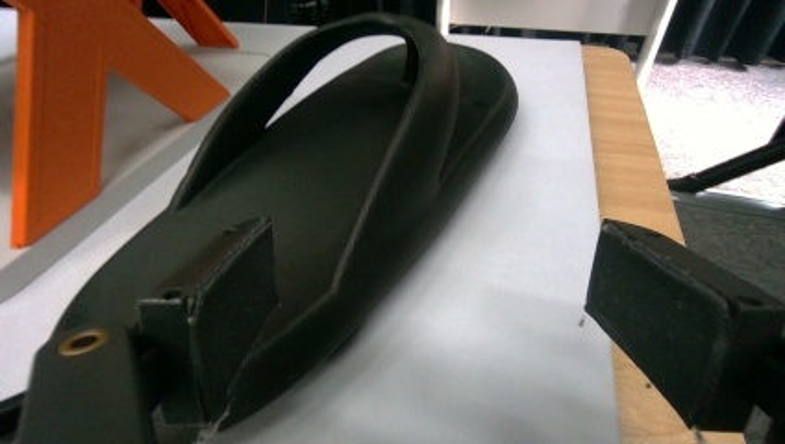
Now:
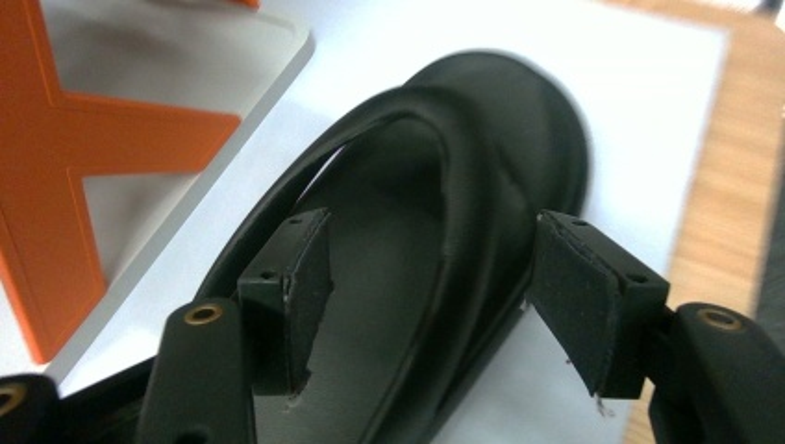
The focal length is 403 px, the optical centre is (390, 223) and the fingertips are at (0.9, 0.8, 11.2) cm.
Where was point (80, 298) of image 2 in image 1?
[77, 187]
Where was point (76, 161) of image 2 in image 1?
[108, 50]
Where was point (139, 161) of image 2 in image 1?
[154, 82]
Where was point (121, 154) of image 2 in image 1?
[140, 65]
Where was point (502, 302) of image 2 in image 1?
[468, 136]
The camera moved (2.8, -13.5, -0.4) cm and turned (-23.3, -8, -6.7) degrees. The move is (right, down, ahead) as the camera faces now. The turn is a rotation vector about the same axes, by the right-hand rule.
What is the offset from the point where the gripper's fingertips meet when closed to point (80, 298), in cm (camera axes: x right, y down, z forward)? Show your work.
Match in image 1: (77, 187)
Lens distortion: small
Corrected for the turn = (77, 187) rotated by (23.3, 8, 6.7) degrees = (139, -19)
Parallax in y = -19 − 298 = -317 px
Pixels from centre = -19 − 223 = -242 px
Depth = (focal length × move down − pixels from centre × move ahead) ÷ parallax = (403 × (-13.5) − (-242) × (-0.4)) ÷ (-317) = (-5440.5 − 96.8) ÷ (-317) = -5537.3 ÷ (-317) = 17.5 cm
Right of the camera = (x − centre x) × depth ÷ focal length = (80 − 390) × 17.5 ÷ 403 = -13.5 cm
Down from the camera = (y − centre y) × depth ÷ focal length = (298 − 223) × 17.5 ÷ 403 = 3.3 cm
From the fingertips = (right, down, depth) − fingertips = (-13.5, 3.3, 17.5) − (0.9, 0.8, 11.2) = (-14.4, 2.5, 6.3) cm
Would the fingertips close on that exact spot? no
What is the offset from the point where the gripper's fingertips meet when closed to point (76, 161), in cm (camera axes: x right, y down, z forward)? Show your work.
Match in image 1: (108, 50)
Lens distortion: small
Corrected for the turn = (108, 50) rotated by (23.3, 8, 6.7) degrees = (146, -210)
Parallax in y = -210 − 161 = -371 px
Pixels from centre = -210 − 223 = -433 px
Depth = (focal length × move down − pixels from centre × move ahead) ÷ parallax = (403 × (-13.5) − (-433) × (-0.4)) ÷ (-371) = (-5440.5 − 173.2) ÷ (-371) = -5613.7 ÷ (-371) = 15.1 cm
Right of the camera = (x − centre x) × depth ÷ focal length = (76 − 390) × 15.1 ÷ 403 = -11.8 cm
Down from the camera = (y − centre y) × depth ÷ focal length = (161 − 223) × 15.1 ÷ 403 = -2.3 cm
From the fingertips = (right, down, depth) − fingertips = (-11.8, -2.3, 15.1) − (0.9, 0.8, 11.2) = (-12.7, -3.1, 3.9) cm
Would the fingertips close on that exact spot? no
